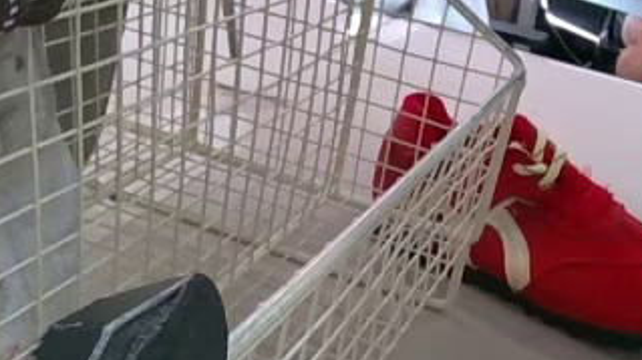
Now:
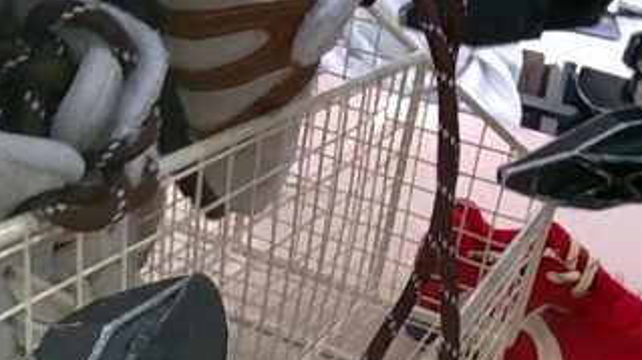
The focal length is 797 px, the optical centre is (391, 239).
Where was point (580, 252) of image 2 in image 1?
[547, 145]
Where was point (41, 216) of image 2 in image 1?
out of view
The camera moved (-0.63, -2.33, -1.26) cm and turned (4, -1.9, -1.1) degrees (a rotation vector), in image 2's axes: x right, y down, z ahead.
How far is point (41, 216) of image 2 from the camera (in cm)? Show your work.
In image 1: out of view, so can't triangulate
Depth by eye ≈ 14.1 cm
